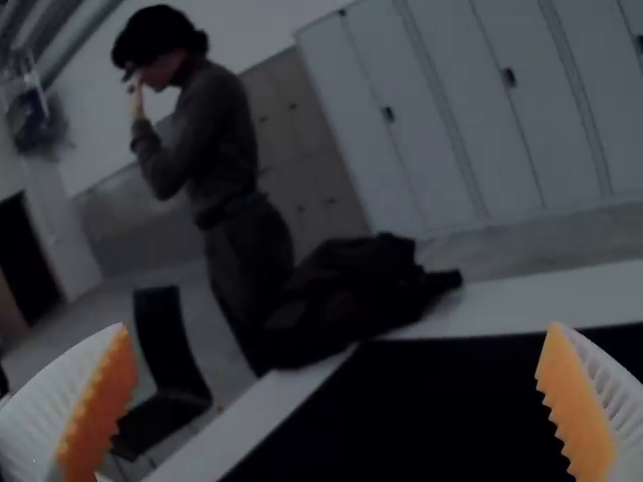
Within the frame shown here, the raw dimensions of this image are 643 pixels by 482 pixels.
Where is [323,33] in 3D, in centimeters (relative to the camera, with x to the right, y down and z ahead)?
(-4.5, -164.8, 392.5)

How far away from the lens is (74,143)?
6087 mm

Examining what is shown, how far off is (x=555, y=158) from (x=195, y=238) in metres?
3.560

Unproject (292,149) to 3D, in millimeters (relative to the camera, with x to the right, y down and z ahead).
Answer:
(-301, -855, 4596)

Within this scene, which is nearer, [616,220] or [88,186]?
[616,220]

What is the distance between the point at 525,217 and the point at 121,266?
4.986 metres

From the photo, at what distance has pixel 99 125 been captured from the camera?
18.515 ft

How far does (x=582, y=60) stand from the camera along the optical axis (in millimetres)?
2892

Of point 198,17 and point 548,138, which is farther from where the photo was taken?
point 198,17

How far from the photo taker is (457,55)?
3402mm

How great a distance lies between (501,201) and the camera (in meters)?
3.689

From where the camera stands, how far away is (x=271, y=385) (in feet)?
3.800

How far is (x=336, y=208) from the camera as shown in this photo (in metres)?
4.605

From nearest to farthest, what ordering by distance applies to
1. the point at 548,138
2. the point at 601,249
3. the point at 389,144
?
the point at 601,249 → the point at 548,138 → the point at 389,144

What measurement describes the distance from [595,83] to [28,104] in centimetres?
626.7

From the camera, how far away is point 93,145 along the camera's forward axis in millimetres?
5853

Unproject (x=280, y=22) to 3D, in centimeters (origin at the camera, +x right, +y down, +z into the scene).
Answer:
(-38.8, -184.5, 413.0)

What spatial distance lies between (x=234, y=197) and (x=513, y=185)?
2564mm

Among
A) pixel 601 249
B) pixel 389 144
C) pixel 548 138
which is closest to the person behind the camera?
pixel 601 249

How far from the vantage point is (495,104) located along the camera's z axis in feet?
11.177

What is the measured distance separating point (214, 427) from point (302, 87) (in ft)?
11.865

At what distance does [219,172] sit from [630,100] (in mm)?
2614
